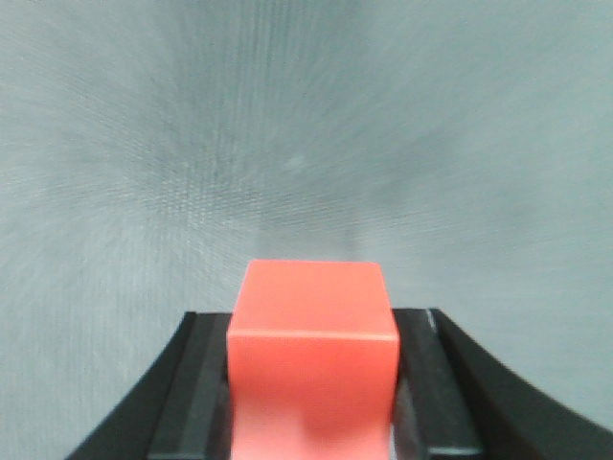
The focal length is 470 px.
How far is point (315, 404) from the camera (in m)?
0.10
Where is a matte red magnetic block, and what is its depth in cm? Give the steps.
Location: (313, 342)
Edges: (228, 360), (397, 360)
Apparent span = 397 − 228 = 169 px
Real span ≈ 3.4 cm
Distance = focal length × real span ÷ apparent span = 470 × 3.4 ÷ 169 = 9.5 cm
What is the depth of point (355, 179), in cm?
17.7
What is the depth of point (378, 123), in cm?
17.1
